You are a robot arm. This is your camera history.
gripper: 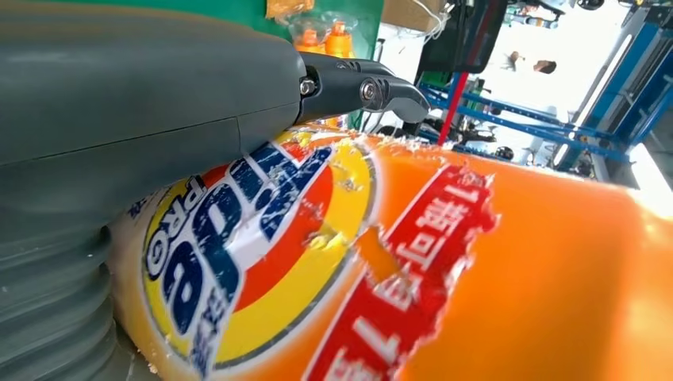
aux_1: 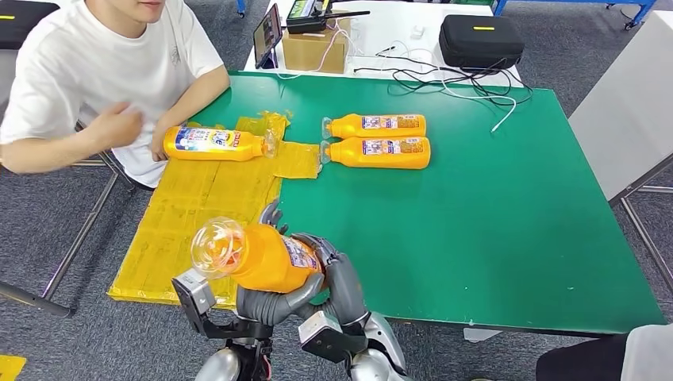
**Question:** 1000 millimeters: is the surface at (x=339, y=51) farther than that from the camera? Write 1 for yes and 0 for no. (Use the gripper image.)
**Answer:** 0

